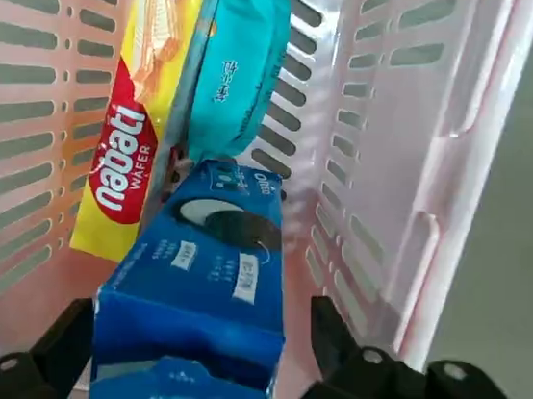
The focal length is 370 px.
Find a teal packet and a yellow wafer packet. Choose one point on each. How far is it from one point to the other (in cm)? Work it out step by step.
Teal packet: pixel (240, 71), depth ≈ 21.7 cm
Yellow wafer packet: pixel (143, 120), depth ≈ 18.1 cm
Gap in the image plane ≈ 5.9 cm
Depth gap = 21.7 − 18.1 = 3.6 cm
Total distance = √(gap in the image plane² + depth gap²) = √(5.9² + 3.6²) = 6.9 cm
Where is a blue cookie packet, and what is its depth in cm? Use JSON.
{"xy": [197, 303], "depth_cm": 11.6}
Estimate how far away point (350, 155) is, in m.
0.213
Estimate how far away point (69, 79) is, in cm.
20.5
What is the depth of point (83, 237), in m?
0.204
